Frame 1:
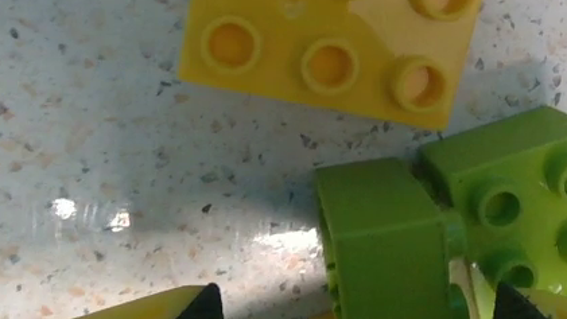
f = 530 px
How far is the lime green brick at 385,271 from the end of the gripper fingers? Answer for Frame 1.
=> 1.2 centimetres
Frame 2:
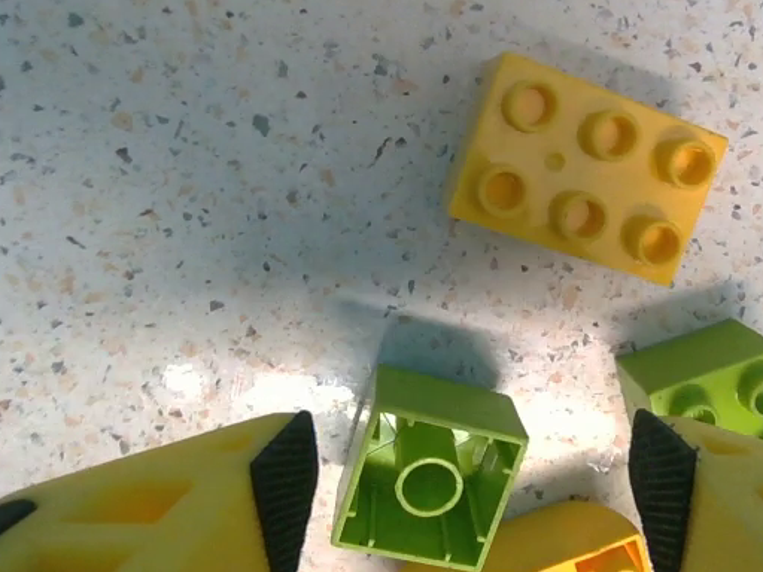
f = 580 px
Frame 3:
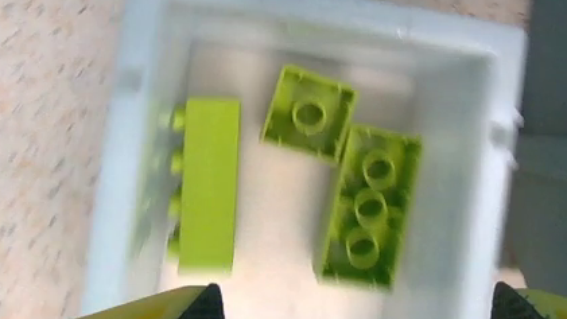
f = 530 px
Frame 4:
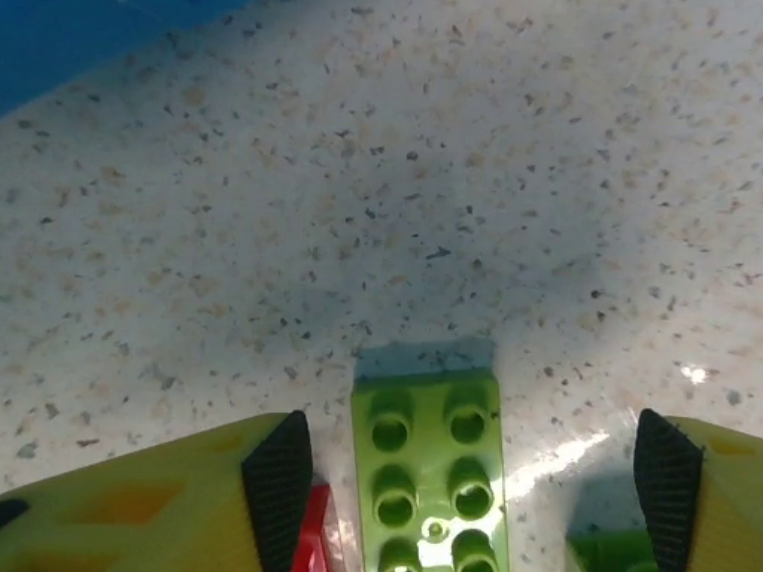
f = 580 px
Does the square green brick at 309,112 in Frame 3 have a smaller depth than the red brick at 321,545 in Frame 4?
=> No
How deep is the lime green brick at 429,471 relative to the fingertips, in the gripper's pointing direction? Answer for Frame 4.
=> 1.8 centimetres
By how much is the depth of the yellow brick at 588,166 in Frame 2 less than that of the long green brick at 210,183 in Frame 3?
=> 8.0 centimetres
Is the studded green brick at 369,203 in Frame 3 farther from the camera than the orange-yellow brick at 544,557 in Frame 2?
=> Yes
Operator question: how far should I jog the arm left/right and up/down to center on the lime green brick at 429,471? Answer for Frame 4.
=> Left: 0.9 centimetres, down: 2.8 centimetres
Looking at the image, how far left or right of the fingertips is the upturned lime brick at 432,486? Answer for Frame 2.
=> Left: 0.9 centimetres
